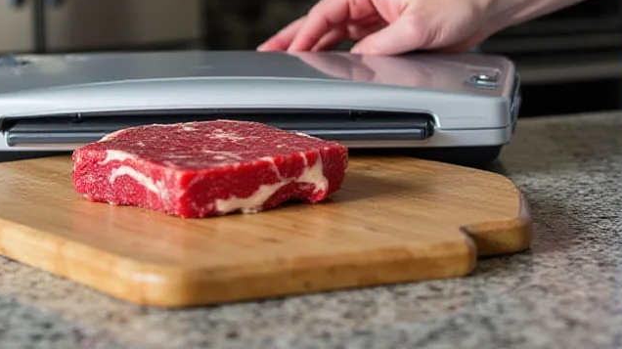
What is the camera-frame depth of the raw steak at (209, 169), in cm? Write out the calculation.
Edges: (71, 177), (347, 160)
Physical size across the view ≈ 17.6 cm
Size in the image = √((347 − 71)² + (177 − 160)²) = 277 px
Focal length ≈ 1160 px
Depth = focal length × physical size / size in the image = 1160 × 17.6 / 277 = 73.7 cm
